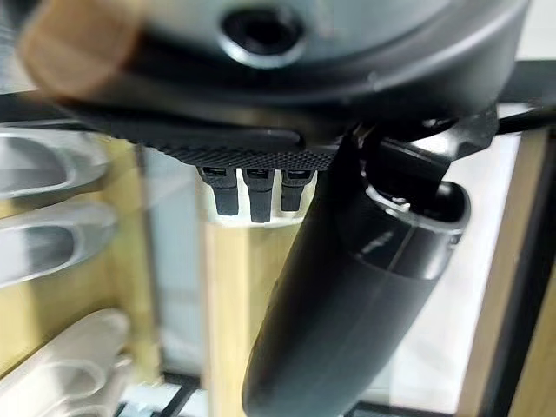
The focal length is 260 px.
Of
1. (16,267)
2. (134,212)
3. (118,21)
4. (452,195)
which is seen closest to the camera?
(118,21)

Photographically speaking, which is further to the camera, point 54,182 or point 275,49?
point 54,182

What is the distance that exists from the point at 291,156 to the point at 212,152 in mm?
24

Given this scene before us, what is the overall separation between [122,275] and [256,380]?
2.064ft

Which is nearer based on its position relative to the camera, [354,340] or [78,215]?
[354,340]

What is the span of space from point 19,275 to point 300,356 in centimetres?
52.0

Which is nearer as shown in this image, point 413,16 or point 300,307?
point 413,16

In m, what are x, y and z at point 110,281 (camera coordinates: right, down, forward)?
(-0.392, 0.138, 0.576)

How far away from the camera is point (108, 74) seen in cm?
4.6

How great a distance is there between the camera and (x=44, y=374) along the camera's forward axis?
0.423m

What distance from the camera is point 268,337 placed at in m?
0.078

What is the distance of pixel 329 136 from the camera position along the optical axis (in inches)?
2.40

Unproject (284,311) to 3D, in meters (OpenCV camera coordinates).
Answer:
(-0.002, 0.025, 0.071)

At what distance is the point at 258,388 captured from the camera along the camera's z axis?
0.273 feet

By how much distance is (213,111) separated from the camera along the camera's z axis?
52 mm

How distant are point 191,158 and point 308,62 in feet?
0.169

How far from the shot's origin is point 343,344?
0.063 metres

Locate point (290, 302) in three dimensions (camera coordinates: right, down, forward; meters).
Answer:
(0.000, 0.022, 0.069)

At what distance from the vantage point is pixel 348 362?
0.065m

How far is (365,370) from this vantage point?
67 mm

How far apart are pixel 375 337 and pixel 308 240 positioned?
1.07 inches

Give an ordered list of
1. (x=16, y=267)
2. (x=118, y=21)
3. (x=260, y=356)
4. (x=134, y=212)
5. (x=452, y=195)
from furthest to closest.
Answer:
(x=134, y=212) → (x=16, y=267) → (x=260, y=356) → (x=452, y=195) → (x=118, y=21)

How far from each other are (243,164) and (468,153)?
0.209 feet
